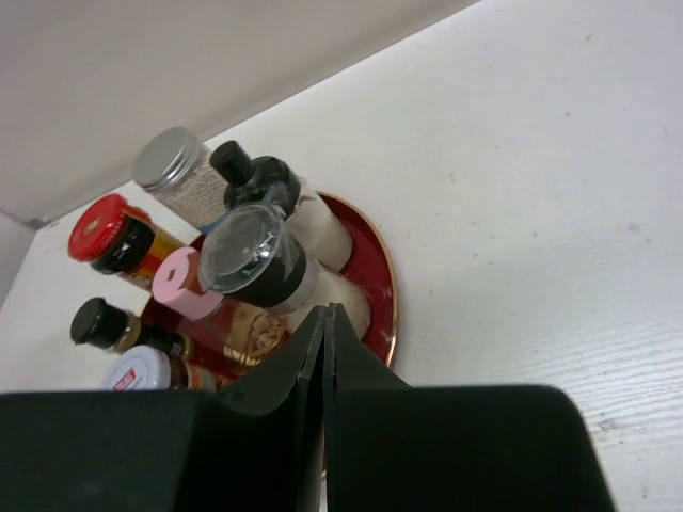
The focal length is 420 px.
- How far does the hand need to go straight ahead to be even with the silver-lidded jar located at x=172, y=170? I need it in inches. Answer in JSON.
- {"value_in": 6.7}
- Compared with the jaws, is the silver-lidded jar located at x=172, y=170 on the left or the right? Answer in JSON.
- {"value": "left"}
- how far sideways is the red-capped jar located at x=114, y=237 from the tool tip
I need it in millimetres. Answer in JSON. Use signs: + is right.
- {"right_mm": -182}
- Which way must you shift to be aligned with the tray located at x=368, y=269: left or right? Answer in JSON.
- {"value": "right"}
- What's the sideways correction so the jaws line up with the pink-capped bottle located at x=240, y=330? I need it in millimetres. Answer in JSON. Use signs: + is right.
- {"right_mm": -80}
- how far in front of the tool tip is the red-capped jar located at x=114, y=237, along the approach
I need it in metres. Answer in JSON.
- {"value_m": 0.155}
